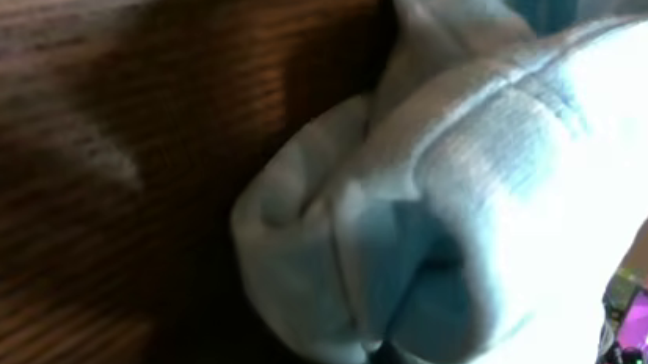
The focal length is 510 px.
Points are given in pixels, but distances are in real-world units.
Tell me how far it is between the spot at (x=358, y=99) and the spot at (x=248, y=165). roughly 2.0 cm
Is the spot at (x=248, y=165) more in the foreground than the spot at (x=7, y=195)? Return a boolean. false
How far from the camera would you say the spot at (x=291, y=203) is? roughly 6.5 cm
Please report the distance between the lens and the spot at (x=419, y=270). roughly 6.0 cm
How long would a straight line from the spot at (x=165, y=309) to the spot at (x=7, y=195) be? roughly 2.7 cm
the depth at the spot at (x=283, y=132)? roughly 7.1 cm
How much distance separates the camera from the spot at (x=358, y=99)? roughly 7.7 cm
